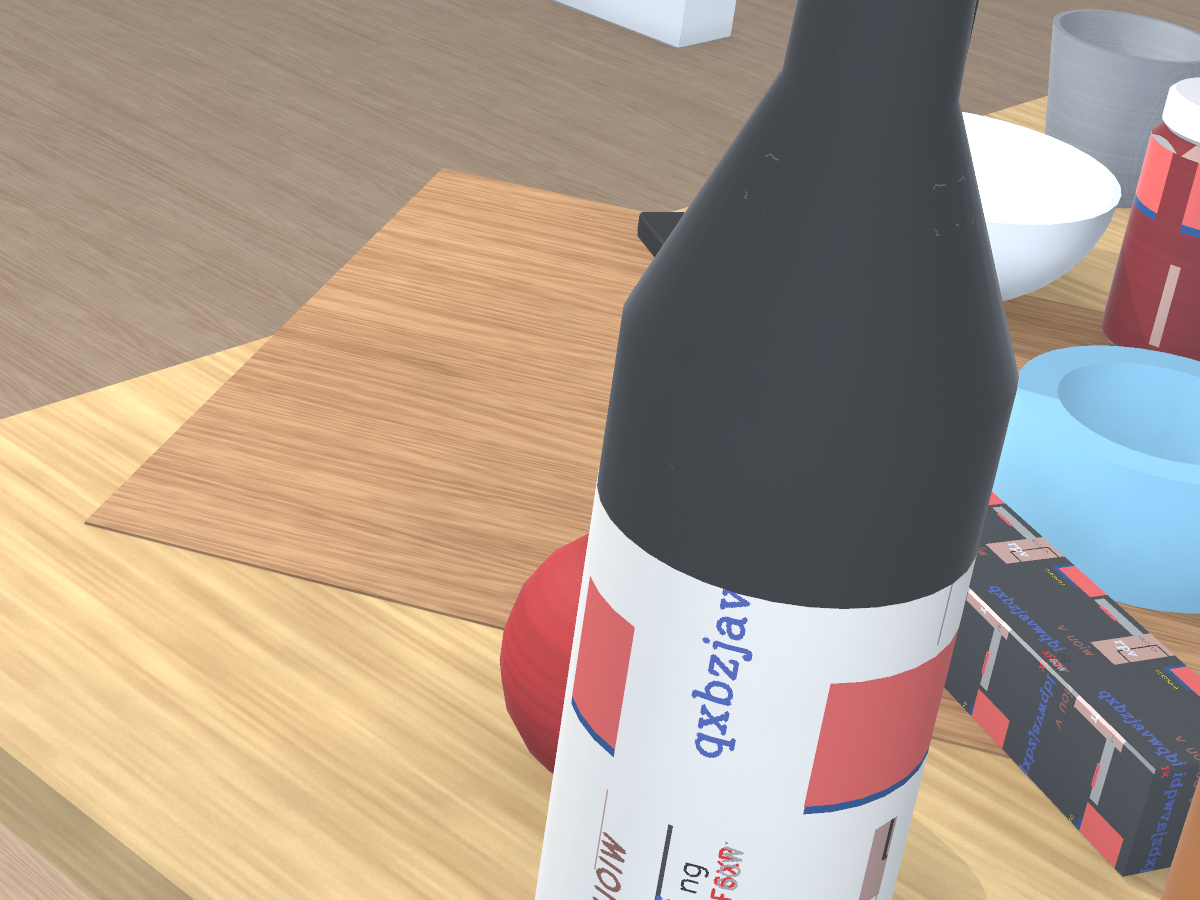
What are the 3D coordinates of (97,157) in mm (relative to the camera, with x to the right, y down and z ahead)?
(-682, -397, 2907)

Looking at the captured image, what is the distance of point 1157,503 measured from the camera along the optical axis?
0.690m

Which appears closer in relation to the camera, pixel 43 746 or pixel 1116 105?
pixel 43 746

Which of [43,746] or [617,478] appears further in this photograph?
[43,746]

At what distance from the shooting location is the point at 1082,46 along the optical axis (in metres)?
1.023

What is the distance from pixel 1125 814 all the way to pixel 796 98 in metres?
0.275

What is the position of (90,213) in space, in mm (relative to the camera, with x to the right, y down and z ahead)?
(-651, -302, 2736)

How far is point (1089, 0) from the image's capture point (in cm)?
436.7

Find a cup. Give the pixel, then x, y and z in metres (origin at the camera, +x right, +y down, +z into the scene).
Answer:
(1115, 85), at (0.246, -0.174, 1.021)

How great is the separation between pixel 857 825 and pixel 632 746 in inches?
1.86

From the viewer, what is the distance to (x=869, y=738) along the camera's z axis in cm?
40.9

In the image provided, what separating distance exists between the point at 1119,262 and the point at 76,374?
165.5cm

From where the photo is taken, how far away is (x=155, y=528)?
0.670m

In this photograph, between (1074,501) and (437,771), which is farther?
(1074,501)

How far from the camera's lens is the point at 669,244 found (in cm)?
39.8

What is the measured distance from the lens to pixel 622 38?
371.0 cm

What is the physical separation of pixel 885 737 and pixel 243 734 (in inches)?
9.08

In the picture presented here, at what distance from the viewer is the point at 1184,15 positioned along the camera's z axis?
171.66 inches
